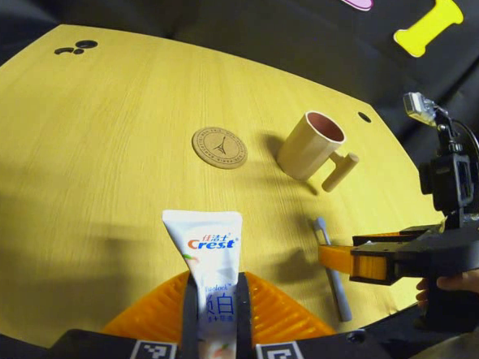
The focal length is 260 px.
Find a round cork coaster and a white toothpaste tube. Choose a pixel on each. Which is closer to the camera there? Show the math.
Round cork coaster: at (219, 149), depth ≈ 39.9 cm
White toothpaste tube: at (205, 231), depth ≈ 11.8 cm
Comparison: 11.8 < 39.9
Closer to the camera: white toothpaste tube
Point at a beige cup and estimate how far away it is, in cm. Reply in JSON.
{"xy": [313, 142], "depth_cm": 36.6}
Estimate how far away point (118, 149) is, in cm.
32.7
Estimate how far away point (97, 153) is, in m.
0.31
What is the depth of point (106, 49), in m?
0.50
